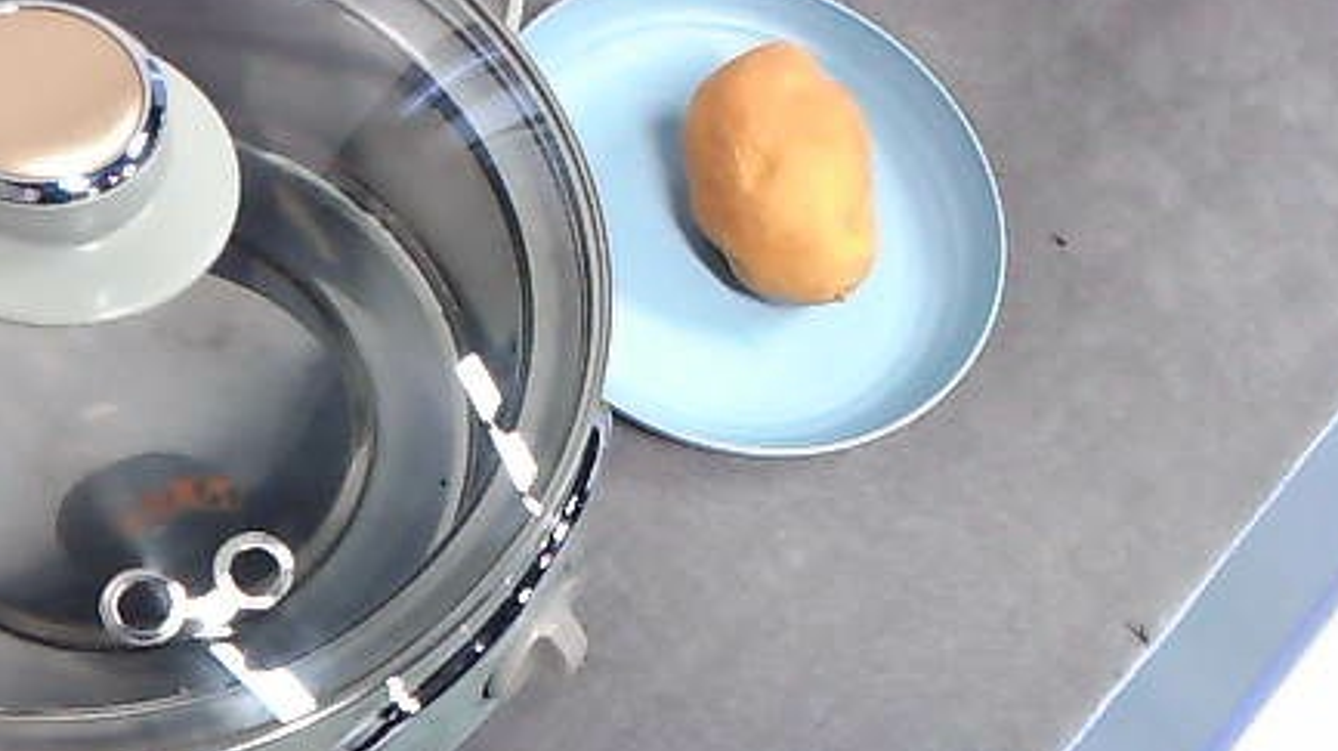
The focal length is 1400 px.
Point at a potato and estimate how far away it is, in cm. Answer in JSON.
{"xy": [780, 168], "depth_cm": 47.1}
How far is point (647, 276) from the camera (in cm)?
50.2
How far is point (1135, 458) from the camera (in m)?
0.530
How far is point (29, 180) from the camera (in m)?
0.262
